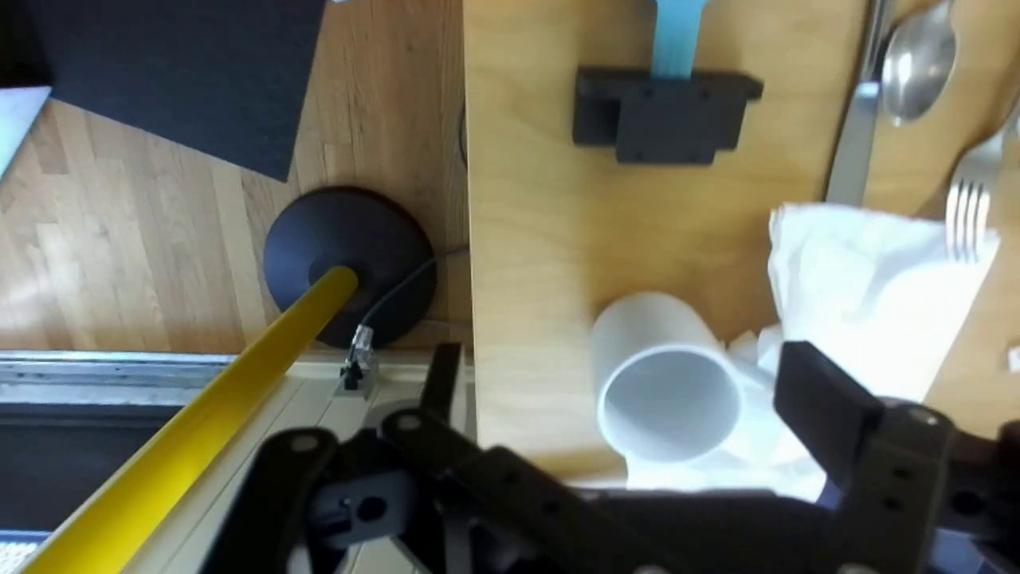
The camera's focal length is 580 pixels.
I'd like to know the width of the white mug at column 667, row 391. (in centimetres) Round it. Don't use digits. Eight centimetres
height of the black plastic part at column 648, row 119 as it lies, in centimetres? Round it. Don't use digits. Five centimetres
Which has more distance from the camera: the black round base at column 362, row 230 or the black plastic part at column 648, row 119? The black round base
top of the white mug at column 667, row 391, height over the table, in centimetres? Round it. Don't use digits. Nine centimetres
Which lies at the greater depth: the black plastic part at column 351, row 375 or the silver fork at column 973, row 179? The black plastic part
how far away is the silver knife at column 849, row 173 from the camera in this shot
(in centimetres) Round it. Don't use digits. Thirty-seven centimetres
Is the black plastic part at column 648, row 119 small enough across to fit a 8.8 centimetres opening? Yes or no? Yes
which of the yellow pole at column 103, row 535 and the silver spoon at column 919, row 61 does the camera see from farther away The yellow pole
